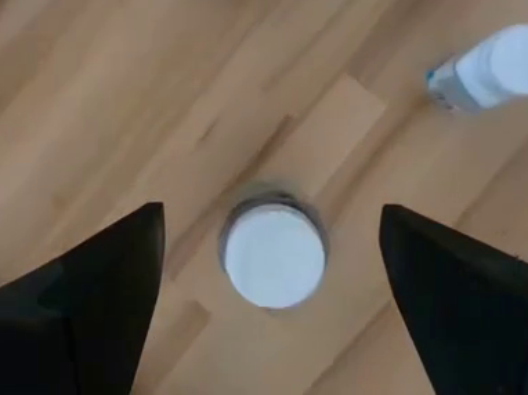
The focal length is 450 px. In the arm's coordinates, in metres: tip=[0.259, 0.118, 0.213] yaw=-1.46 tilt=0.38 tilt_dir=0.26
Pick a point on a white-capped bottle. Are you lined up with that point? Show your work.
White-capped bottle: pixel (275, 253)
Where the gripper would land: (272, 184)
Error right in the image ≈ 0.001 m
Error up in the image ≈ -0.029 m
Image right, in the arm's axes = (cos(yaw), sin(yaw)) = (cos(-1.46), sin(-1.46)) = (0.111, -0.994)
Image up, in the arm's axes = (-sin(yaw), cos(yaw)) = (0.994, 0.111)
Move = error right × image right + error up × image up = 0.001 × (0.111, -0.994) + (-0.029) × (0.994, 0.111) = (-0.029, -0.004) m
Target = tip + move = (0.259, 0.118) + (-0.029, -0.004) = (0.230, 0.114) m
Length of the move = √((-0.029)² + (-0.004)²) = 0.029 m
Lined up (within 0.02 m)? 0.029 ≥ 0.02, so no
